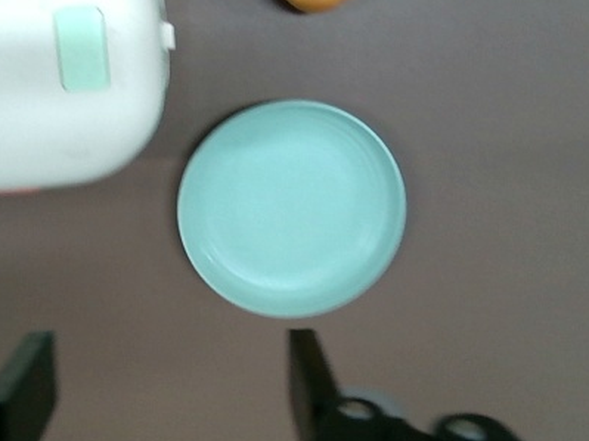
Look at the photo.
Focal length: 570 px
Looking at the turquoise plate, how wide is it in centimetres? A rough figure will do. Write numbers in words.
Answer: Twenty centimetres
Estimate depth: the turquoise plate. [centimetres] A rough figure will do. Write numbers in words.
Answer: Fifty-one centimetres
